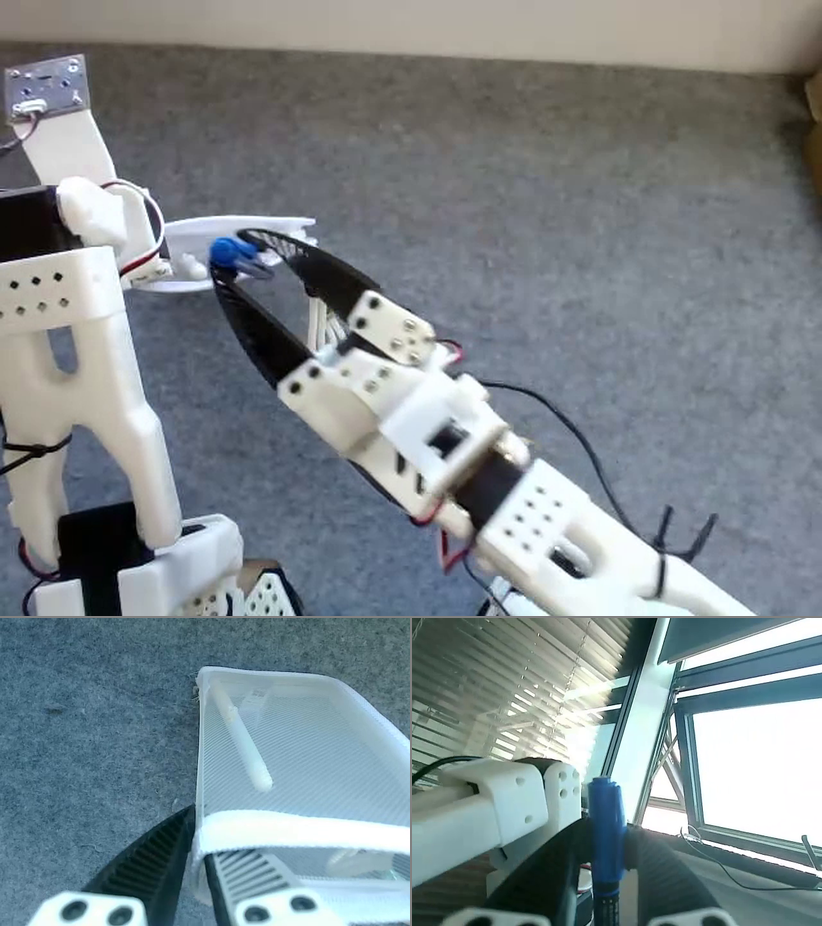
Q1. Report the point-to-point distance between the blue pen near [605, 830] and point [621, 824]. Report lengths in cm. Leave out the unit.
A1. 0.7

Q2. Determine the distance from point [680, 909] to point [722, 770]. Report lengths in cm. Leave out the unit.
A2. 85.3

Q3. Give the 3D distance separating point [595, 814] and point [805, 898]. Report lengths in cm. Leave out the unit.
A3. 37.9

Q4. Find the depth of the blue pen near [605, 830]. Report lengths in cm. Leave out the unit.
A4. 12.1

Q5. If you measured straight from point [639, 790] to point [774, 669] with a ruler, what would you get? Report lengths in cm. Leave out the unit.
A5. 47.5

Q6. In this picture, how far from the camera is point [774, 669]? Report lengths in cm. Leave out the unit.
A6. 67.5

